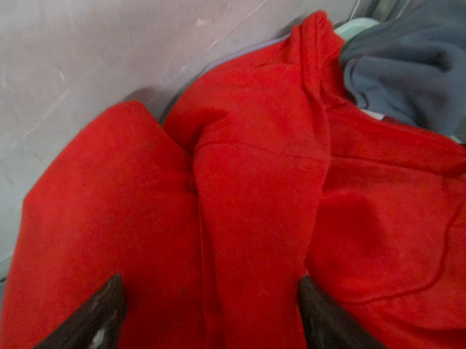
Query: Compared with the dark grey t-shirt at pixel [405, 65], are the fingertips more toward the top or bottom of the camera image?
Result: The fingertips are closer to the bottom edge than the dark grey t-shirt at pixel [405, 65].
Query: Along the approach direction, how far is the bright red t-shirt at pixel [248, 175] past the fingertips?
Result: The approach depth from the fingertips to the bright red t-shirt at pixel [248, 175] is about 3.8 cm.
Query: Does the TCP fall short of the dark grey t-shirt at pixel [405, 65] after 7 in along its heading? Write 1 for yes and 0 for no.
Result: 0
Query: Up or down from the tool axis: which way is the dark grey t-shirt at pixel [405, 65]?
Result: In the gripper's own frame, the vertical direction toward the dark grey t-shirt at pixel [405, 65] is up.
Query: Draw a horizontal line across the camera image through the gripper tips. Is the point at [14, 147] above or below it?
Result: In the camera image, the point at [14, 147] is above the gripper tips.
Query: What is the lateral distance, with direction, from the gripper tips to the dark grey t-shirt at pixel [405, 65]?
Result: The sideways correction needed to align the end effector with the dark grey t-shirt at pixel [405, 65] is 15.1 cm to the right.
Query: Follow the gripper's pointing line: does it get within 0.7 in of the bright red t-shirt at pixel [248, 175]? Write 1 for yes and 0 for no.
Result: 0
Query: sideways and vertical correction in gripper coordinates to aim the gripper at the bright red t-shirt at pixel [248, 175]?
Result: To center the bright red t-shirt at pixel [248, 175] on the tool axis, the gripper moves 2.1 cm to the right and 3.3 cm up.
